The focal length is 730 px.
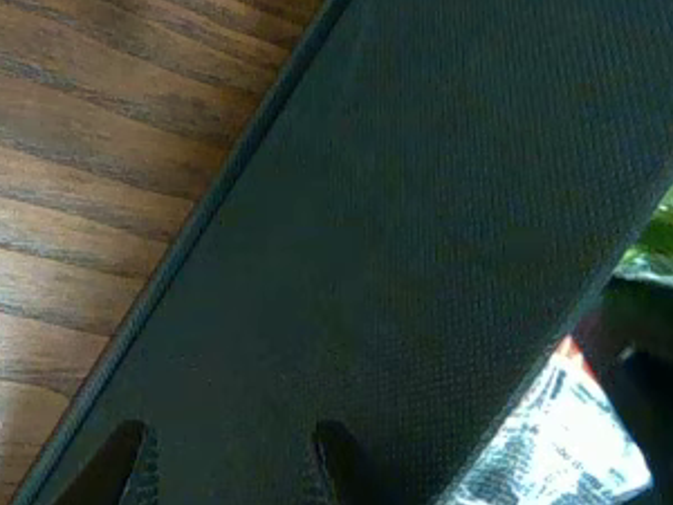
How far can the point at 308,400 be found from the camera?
0.113 metres

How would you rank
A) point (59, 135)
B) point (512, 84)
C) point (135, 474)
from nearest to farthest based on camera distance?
point (135, 474)
point (512, 84)
point (59, 135)

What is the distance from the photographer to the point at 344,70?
13.5cm

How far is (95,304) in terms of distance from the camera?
14.8 cm

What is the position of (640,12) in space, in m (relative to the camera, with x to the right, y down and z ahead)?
(0.037, -0.030, 0.095)

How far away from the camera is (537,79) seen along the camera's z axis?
0.104 m

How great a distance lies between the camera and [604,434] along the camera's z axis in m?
0.206

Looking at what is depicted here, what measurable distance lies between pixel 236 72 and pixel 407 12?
0.035 m

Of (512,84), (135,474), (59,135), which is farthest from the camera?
(59,135)

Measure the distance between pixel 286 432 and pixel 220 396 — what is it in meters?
0.018

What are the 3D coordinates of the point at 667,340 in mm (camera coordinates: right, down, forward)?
(64, 17, 157)

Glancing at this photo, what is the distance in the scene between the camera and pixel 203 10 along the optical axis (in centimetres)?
13.2

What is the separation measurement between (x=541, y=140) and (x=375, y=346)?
36 mm

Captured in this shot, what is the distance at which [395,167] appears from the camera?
4.61 inches

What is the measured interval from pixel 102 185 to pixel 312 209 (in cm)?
4.3

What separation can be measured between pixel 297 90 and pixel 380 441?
0.072m

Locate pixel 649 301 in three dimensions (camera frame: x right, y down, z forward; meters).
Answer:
(0.062, 0.010, 0.159)

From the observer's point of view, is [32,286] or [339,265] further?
[32,286]

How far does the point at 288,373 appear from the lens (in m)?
0.118

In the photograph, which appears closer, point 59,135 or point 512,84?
point 512,84

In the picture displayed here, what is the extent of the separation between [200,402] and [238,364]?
11 mm

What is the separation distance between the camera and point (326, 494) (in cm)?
7.8

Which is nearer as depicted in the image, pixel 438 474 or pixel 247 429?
pixel 438 474
